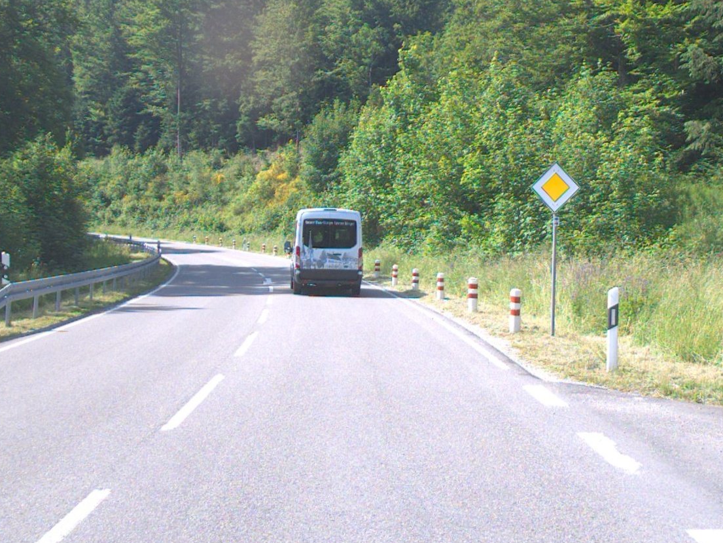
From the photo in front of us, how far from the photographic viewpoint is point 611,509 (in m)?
6.18

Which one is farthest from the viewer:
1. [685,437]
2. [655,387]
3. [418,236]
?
[418,236]

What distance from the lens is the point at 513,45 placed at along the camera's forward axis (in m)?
66.7

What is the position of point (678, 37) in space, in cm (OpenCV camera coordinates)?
(1312, -921, 4290)

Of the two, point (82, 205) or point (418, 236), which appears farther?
point (82, 205)

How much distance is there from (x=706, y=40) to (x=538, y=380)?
3790cm

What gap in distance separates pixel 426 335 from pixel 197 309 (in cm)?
826

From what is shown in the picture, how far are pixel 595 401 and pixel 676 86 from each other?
1332 inches

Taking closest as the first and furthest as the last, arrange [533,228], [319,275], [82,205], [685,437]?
[685,437] < [319,275] < [533,228] < [82,205]

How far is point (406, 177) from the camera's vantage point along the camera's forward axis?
167 feet

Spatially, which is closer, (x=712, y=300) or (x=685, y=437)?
(x=685, y=437)

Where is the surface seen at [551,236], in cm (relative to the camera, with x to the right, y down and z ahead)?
(593, -106, 3265)

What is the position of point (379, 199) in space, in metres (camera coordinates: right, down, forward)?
(1.13, -4.12, 63.44)

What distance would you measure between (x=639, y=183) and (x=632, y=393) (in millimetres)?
18427

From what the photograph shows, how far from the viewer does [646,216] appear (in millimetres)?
27606

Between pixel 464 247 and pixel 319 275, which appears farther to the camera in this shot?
pixel 464 247

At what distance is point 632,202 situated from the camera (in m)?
27.8

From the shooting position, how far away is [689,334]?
14.4m

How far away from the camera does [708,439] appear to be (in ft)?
28.4

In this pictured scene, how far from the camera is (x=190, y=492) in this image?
6.76 meters

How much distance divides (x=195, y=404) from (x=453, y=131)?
3485 cm

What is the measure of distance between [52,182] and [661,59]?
109 feet

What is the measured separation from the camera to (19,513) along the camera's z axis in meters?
6.31
